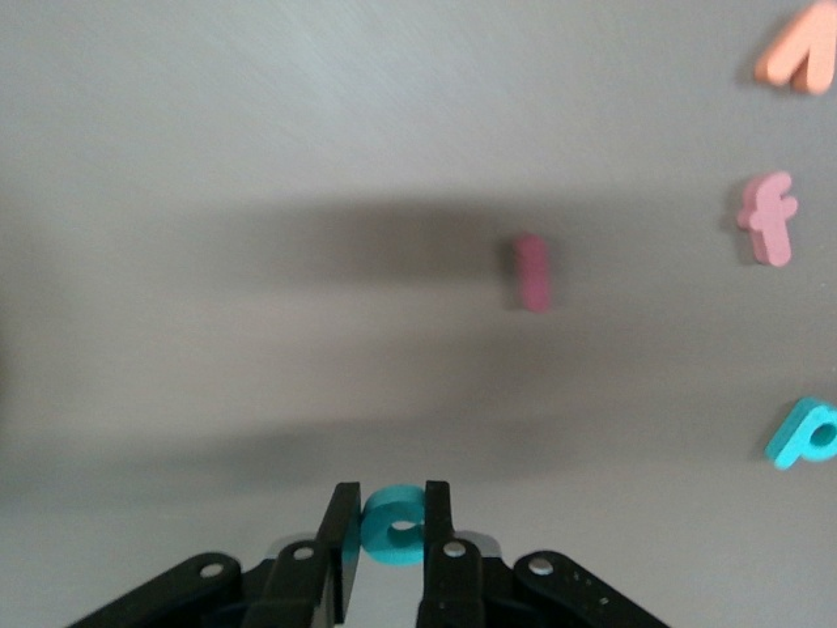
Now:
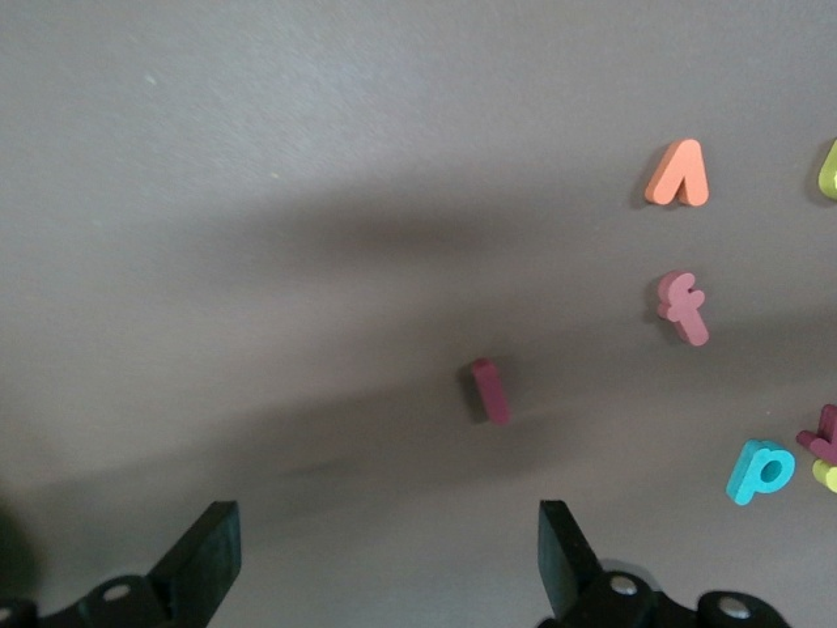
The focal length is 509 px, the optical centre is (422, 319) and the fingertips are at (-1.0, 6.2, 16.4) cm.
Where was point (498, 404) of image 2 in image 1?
[536, 292]
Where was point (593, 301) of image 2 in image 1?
[666, 191]
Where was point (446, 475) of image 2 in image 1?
[461, 362]
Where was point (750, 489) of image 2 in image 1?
[794, 452]
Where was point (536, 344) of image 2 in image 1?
[593, 229]
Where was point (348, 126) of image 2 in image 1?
out of view
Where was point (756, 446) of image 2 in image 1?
[813, 404]
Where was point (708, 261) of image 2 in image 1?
[814, 165]
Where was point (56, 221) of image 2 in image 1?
out of view
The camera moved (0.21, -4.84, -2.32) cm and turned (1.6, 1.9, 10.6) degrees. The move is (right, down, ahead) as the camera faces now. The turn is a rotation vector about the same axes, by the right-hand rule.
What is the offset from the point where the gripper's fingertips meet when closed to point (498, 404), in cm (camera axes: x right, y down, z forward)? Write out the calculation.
Match in image 1: (536, 292)
Lens distortion: small
Without the rotation = (536, 292) rotated by (-1.6, -1.9, -10.6) degrees = (513, 288)
Disparity in y = 288 − 404 = -116 px
Pixels from centre = 288 − 319 = -31 px
Depth = (focal length × move down − pixels from centre × move ahead) / disparity = (509 × (-4.84) − (-31) × (-2.32)) / (-116) = (-2463.56 − 71.92) / (-116) = -2535.48 / (-116) = 21.9 cm
Right of the camera = (x − centre x) × depth / focal length = (498 − 422) × 21.9 / 509 = 3.3 cm
Down from the camera = (y − centre y) × depth / focal length = (404 − 319) × 21.9 / 509 = 3.7 cm
Offset = (right, down, depth) − fingertips = (3.3, 3.7, 21.9) − (-1.0, 6.2, 16.4) = (4.3, -2.5, 5.5) cm
Between the fingers? no
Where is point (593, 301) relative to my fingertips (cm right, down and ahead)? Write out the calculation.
Match in image 1: (666, 191)
Lens distortion: small
Without the rotation = (666, 191) rotated by (-1.6, -1.9, -10.6) degrees = (618, 168)
Disparity in y = 168 − 301 = -133 px
Pixels from centre = 168 − 319 = -151 px
Depth = (focal length × move down − pixels from centre × move ahead) / disparity = (509 × (-4.84) − (-151) × (-2.32)) / (-133) = (-2463.56 − 350.32) / (-133) = -2813.88 / (-133) = 21.2 cm
Right of the camera = (x − centre x) × depth / focal length = (593 − 422) × 21.2 / 509 = 7.1 cm
Down from the camera = (y − centre y) × depth / focal length = (301 − 319) × 21.2 / 509 = -0.7 cm
Offset = (right, down, depth) − fingertips = (7.1, -0.7, 21.2) − (-1.0, 6.2, 16.4) = (8.1, -6.9, 4.8) cm
Between the fingers? no
